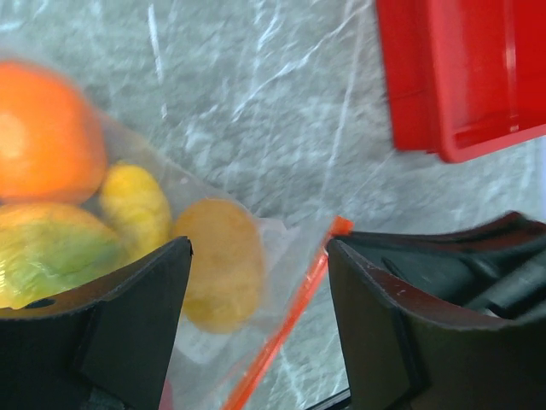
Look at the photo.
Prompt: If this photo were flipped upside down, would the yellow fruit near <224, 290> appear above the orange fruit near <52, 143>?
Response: yes

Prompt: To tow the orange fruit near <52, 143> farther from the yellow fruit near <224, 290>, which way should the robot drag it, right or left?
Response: left

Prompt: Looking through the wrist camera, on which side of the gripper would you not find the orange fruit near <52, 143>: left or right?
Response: right

